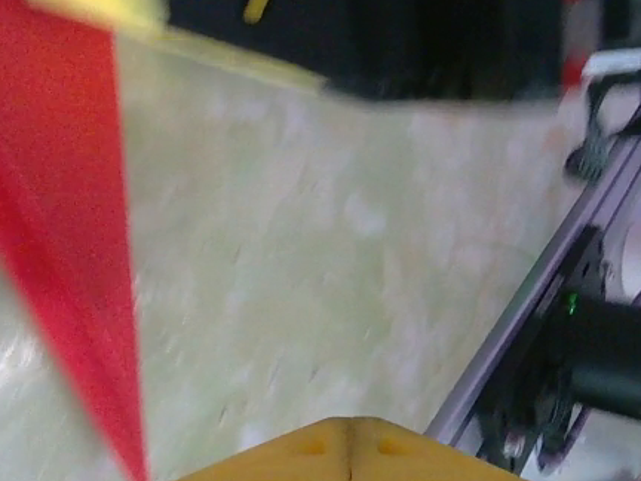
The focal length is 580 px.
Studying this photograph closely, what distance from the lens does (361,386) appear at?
0.22 meters

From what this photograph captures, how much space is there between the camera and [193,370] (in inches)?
6.28

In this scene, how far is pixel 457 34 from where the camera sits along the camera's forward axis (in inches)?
3.84

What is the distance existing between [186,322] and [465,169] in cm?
16.2

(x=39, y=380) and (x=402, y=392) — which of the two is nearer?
(x=39, y=380)

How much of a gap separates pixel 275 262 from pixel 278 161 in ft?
0.10

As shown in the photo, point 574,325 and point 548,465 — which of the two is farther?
point 548,465

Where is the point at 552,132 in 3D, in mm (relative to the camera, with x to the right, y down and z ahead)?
(145, -67, 355)

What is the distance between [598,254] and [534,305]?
114 mm

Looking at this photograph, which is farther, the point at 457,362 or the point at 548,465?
the point at 548,465

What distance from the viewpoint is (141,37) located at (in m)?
0.14

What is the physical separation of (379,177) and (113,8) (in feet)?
0.43

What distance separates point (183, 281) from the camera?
6.06 inches

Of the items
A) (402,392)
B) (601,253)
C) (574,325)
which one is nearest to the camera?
(402,392)

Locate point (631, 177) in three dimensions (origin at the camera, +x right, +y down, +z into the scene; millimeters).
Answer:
(285, -58, 519)

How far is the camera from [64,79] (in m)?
0.12

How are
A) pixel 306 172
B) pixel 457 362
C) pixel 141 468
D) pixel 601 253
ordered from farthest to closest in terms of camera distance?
pixel 601 253, pixel 457 362, pixel 306 172, pixel 141 468

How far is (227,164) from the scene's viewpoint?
0.528ft

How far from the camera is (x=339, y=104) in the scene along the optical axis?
0.638 ft

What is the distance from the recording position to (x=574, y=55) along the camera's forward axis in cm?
8.4

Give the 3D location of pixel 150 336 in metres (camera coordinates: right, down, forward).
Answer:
(-0.042, 0.024, 0.148)

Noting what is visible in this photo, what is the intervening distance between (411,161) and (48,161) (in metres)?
0.14

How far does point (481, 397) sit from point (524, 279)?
78mm
